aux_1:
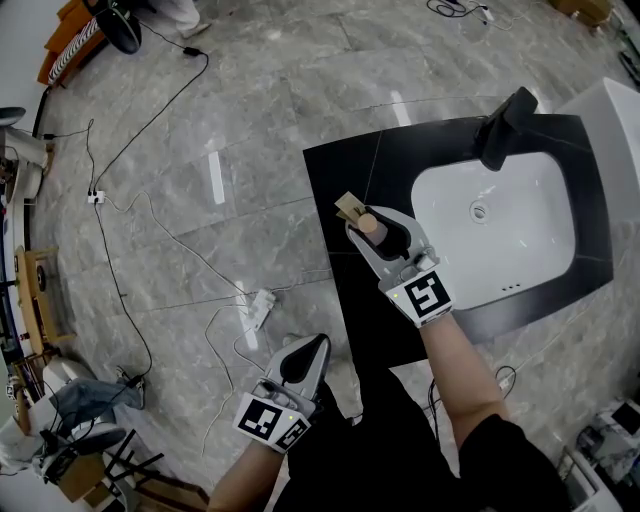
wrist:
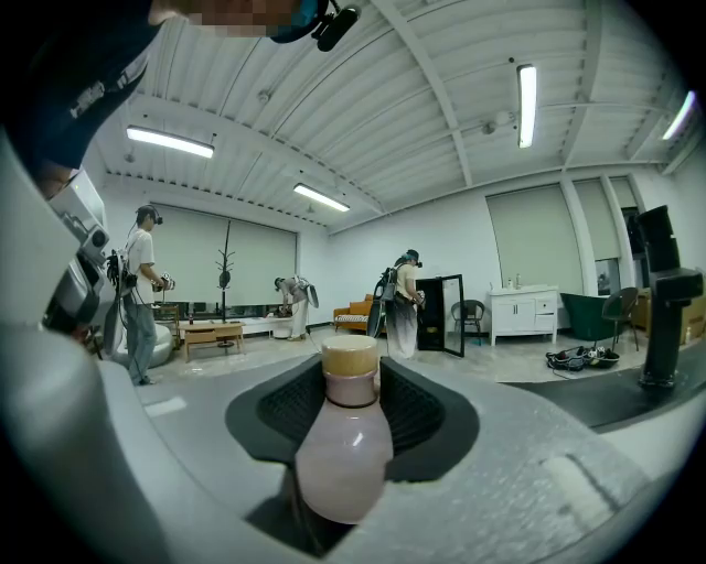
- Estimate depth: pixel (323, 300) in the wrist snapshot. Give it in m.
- 4.57 m
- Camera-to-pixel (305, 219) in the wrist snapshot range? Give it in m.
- 4.24 m
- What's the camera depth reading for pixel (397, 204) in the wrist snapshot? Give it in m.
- 3.34 m
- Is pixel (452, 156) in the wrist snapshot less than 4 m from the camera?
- Yep
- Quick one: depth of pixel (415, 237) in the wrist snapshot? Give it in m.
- 3.24 m
